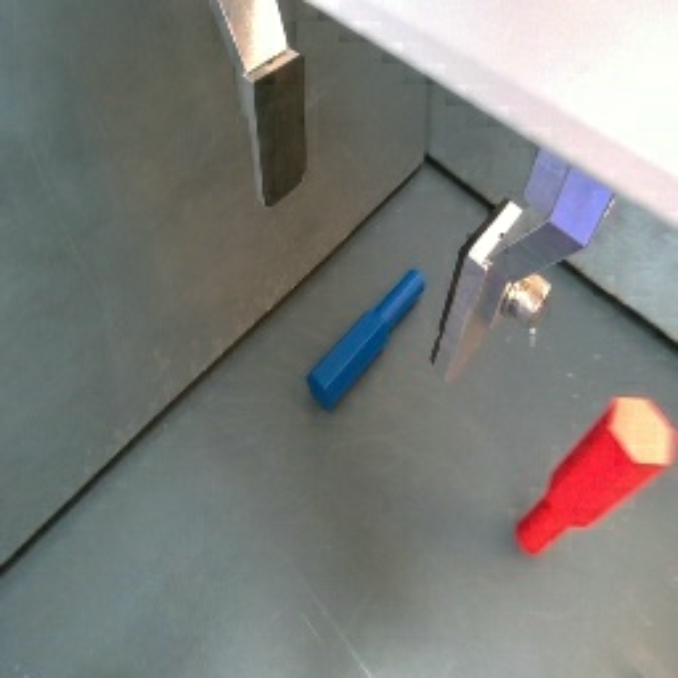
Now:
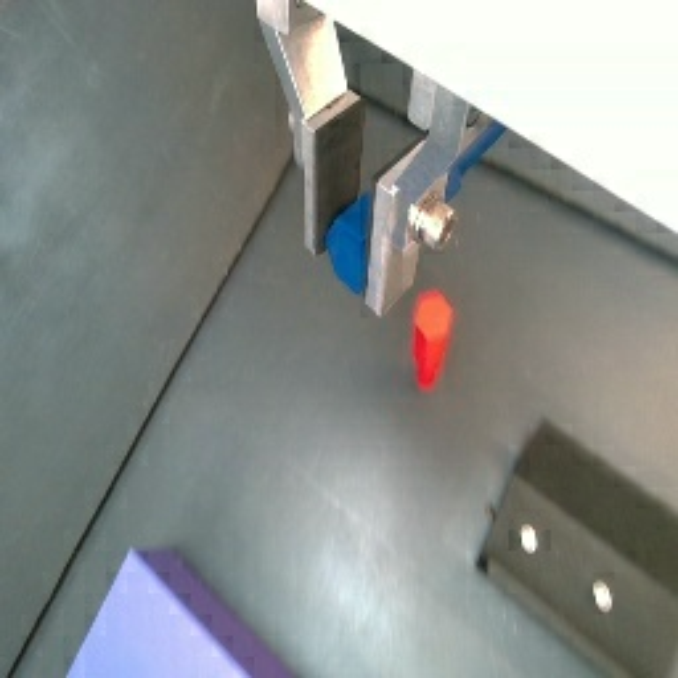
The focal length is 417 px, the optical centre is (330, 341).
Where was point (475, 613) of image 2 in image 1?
out of view
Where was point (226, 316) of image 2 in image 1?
[257, 362]
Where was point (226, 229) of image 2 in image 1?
[283, 255]
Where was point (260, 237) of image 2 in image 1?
[319, 285]
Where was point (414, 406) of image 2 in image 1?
[512, 575]
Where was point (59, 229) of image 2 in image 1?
[77, 142]
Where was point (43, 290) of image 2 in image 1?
[25, 207]
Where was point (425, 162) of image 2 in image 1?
moved
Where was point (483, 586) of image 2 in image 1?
out of view
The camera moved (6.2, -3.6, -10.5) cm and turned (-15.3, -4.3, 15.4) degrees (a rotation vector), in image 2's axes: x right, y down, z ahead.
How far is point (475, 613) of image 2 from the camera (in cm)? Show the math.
Match in image 1: out of view, so can't triangulate
Depth by eye ≈ 29.1 cm
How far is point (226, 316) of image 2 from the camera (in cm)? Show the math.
Match in image 1: (257, 362)
Lens distortion: small
Corrected for the turn = (257, 362) rotated by (15.3, 4.3, -15.4) degrees = (281, 266)
Shift in x = 281 - 226 = 55 px
Pixels from centre = 281 - 330 = -49 px
Depth = (focal length * move right - pixels from centre * move ahead) / shift = (417 * 6.2 - (-49) * (-10.5)) / 55 = (2585.4 - 514.5) / 55 = 2070.9 / 55 = 37.7 cm
